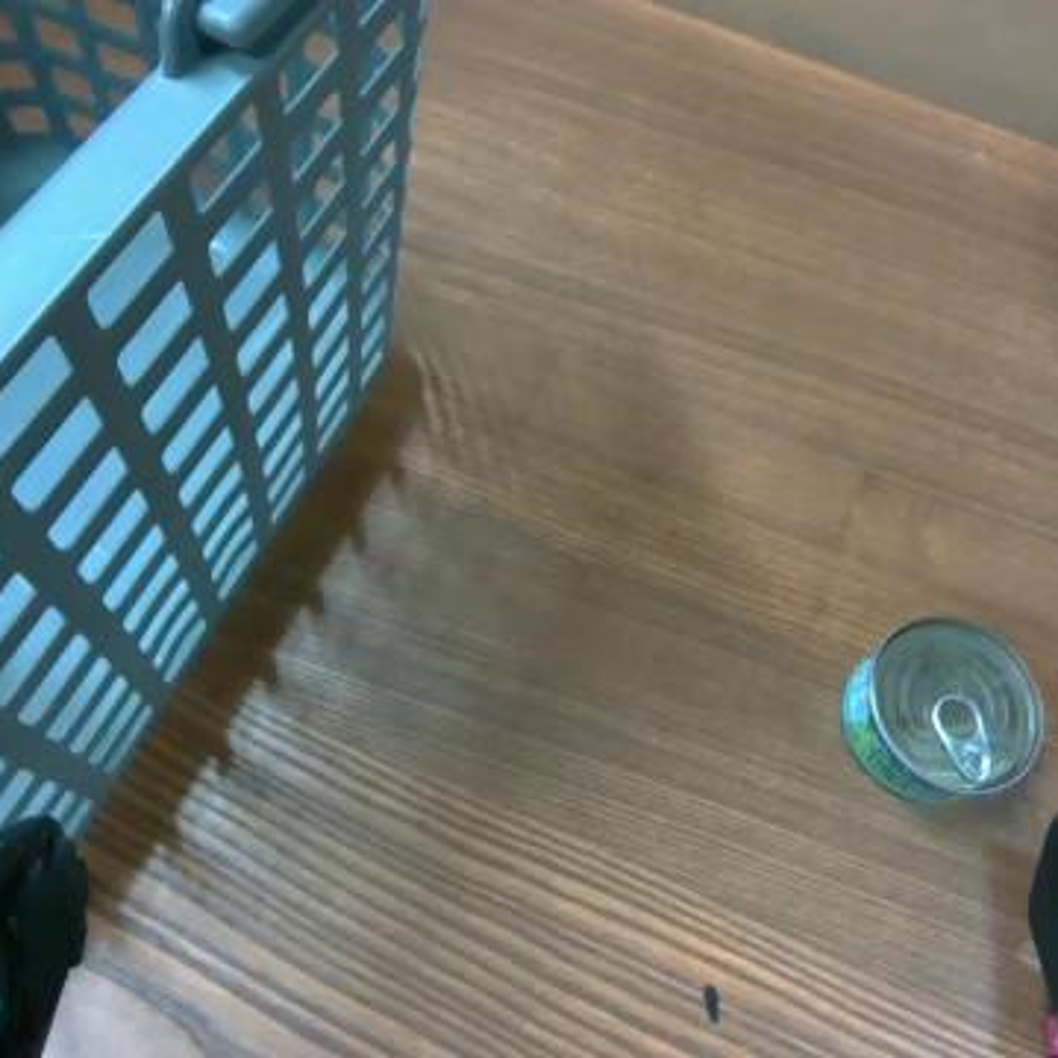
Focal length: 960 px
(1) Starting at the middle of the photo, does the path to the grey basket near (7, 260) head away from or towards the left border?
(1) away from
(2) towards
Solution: 2
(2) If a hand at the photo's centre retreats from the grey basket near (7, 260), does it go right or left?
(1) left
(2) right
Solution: 2
